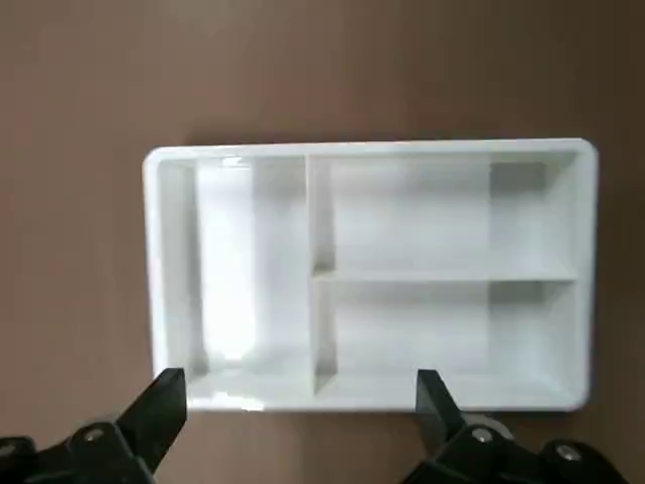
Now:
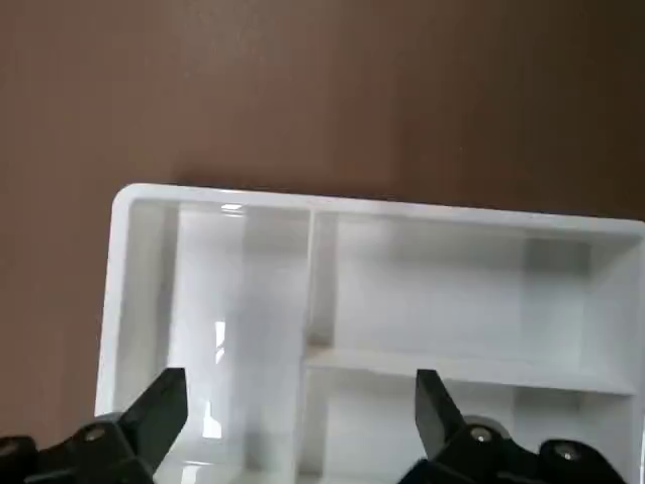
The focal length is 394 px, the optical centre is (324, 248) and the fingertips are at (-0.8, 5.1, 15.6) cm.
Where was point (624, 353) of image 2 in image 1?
[571, 246]
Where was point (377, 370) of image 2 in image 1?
[375, 282]
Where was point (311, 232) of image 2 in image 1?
[308, 175]
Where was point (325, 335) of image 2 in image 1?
[327, 261]
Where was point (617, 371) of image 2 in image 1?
[566, 261]
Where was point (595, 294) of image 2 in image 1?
[549, 203]
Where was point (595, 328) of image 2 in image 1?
[550, 231]
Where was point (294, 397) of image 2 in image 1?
[307, 315]
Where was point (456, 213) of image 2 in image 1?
[429, 146]
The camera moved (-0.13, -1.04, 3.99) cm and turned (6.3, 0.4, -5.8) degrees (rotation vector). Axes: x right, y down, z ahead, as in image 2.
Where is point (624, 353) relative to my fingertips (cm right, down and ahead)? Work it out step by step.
Match in image 1: (571, 246)
Lens distortion: small
With the camera's turn undone = (571, 246) rotated by (-6.3, -0.4, 5.8) degrees = (566, 314)
Disparity in x = 566 - 624 = -58 px
Pixels from centre = 566 - 324 = 242 px
Depth = (focal length * move right - pixels from centre * move ahead) / disparity = (394 * (-0.13) - 242 * 3.99) / (-58) = (-51.22 - 965.58) / (-58) = -1016.8 / (-58) = 17.5 cm
Right of the camera: about 13.5 cm
Down from the camera: about 4.8 cm
From the fingertips = (right, down, depth) - fingertips = (13.5, 4.8, 17.5) - (-0.8, 5.1, 15.6) = (14.3, -0.3, 1.9) cm
Between the fingers? no
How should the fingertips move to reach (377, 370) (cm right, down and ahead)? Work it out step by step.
Match in image 1: (375, 282)
Lens distortion: small
With the camera's turn undone = (375, 282) rotated by (-6.3, -0.4, 5.8) degrees = (367, 331)
Disparity in y = 331 - 370 = -39 px
Pixels from centre = 331 - 248 = 83 px
Depth = (focal length * move down - pixels from centre * move ahead) / disparity = (394 * (-1.04) - 83 * 3.99) / (-39) = (-409.76 - 331.17) / (-39) = -740.93 / (-39) = 19.0 cm
Right of the camera = (x - centre x) * depth / focal length = (377 - 324) * 19.0 / 394 = 2.6 cm
Down from the camera = (y - centre y) * depth / focal length = (370 - 248) * 19.0 / 394 = 5.9 cm
From the fingertips = (right, down, depth) - fingertips = (2.6, 5.9, 19.0) - (-0.8, 5.1, 15.6) = (3.4, 0.8, 3.4) cm
Between the fingers? no
